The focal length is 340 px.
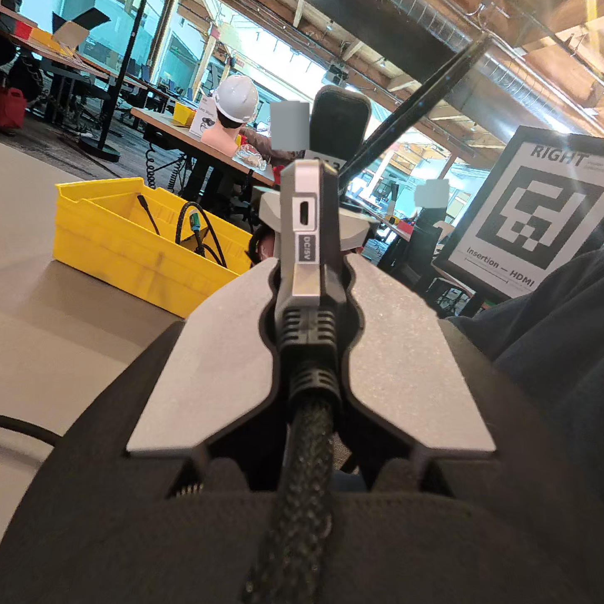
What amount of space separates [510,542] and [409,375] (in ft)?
0.111

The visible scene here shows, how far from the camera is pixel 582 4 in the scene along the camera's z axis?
2817 millimetres

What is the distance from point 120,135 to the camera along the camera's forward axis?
4.624 m

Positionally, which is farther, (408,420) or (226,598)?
(408,420)

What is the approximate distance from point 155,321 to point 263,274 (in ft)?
1.272

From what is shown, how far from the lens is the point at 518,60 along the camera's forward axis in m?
3.331

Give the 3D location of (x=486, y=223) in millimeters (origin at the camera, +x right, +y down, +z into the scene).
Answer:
(371, -159, 654)

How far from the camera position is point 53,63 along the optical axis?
284.3cm

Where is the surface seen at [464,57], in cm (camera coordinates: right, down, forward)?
(5.7, -8.6, 11.2)

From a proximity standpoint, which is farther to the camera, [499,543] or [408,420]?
[408,420]

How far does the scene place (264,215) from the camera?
7.32 inches

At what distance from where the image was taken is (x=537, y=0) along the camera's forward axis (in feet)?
10.212

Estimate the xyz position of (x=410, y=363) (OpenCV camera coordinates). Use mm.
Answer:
(26, 14, 80)

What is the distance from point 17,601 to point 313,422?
47 millimetres

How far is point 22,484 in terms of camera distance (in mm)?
241

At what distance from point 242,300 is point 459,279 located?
0.680 metres

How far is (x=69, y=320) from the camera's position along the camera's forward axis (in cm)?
38.6

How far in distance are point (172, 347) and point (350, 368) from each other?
0.044 metres

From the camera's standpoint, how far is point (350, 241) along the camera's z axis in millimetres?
173

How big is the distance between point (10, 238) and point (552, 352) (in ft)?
2.168
